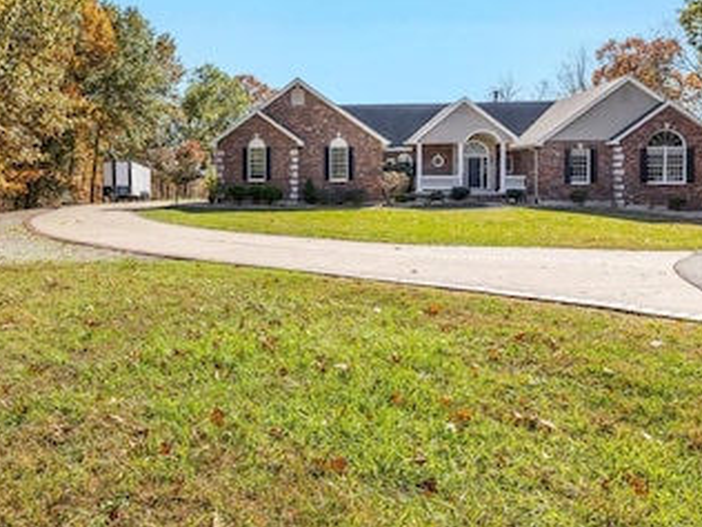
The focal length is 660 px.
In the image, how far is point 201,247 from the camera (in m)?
12.3

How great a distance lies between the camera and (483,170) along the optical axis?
33.3 metres

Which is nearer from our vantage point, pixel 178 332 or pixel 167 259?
pixel 178 332

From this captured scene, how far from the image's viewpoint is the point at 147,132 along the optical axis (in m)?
36.9

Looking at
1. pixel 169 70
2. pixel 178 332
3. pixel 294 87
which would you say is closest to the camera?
pixel 178 332

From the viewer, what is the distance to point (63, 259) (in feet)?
32.1

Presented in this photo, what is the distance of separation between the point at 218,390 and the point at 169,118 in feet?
142

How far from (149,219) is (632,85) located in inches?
874

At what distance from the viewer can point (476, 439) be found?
4.00m

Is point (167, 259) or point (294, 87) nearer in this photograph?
point (167, 259)

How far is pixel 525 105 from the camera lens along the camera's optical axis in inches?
1421

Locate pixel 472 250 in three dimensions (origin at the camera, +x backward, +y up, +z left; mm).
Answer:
(-13028, 315, -2151)

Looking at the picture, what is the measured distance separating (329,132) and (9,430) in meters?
26.4

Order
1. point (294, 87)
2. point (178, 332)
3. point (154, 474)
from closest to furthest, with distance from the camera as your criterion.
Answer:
point (154, 474) → point (178, 332) → point (294, 87)

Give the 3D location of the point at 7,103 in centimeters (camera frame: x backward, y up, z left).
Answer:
(-2249, 592, 1280)

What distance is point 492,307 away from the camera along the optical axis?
6.97 meters

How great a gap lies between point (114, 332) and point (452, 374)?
2753 mm

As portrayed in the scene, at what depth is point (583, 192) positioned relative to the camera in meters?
30.4

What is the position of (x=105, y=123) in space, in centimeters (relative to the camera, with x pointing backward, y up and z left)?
(-3451, 774, 1365)

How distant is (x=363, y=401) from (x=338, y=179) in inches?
1002

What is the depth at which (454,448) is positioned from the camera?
3870mm

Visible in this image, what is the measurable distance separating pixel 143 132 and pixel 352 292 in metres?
32.1
